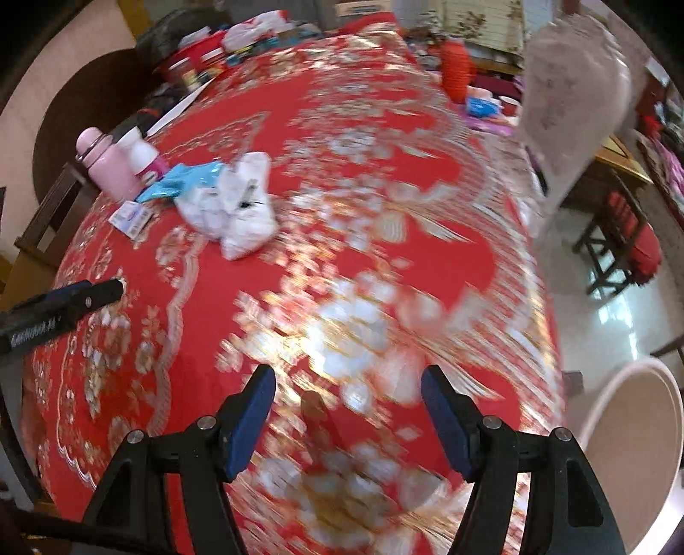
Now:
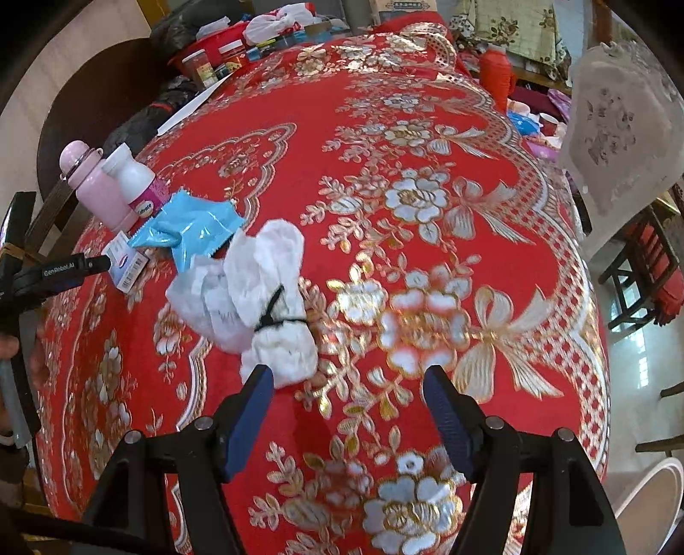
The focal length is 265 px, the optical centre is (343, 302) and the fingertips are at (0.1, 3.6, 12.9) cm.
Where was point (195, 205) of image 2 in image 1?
[193, 166]
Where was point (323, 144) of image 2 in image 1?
[289, 126]
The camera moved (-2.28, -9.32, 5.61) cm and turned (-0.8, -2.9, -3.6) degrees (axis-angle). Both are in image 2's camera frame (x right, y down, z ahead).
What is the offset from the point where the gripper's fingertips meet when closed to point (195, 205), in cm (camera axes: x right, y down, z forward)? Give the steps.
In image 1: (193, 166)
Lens distortion: too large to triangulate
Depth by eye ≈ 21.7 cm
Right of the camera ≈ -14.6 cm
Down from the camera ≈ -9.6 cm
From the fingertips = (right, down, depth) - fingertips = (-14.6, -9.6, 21.7) - (0.1, 3.6, 12.9) = (-14.7, -13.2, 8.8) cm
Between the fingers? no
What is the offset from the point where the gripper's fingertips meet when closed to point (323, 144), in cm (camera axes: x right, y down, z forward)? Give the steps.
In image 1: (289, 126)
Lens distortion: too large to triangulate
Depth by eye ≈ 24.6 cm
Right of the camera ≈ -2.2 cm
Down from the camera ≈ -16.9 cm
From the fingertips = (right, down, depth) - fingertips = (-2.2, -16.9, 24.6) - (0.1, 3.6, 12.9) = (-2.3, -20.5, 11.7) cm
Between the fingers? no
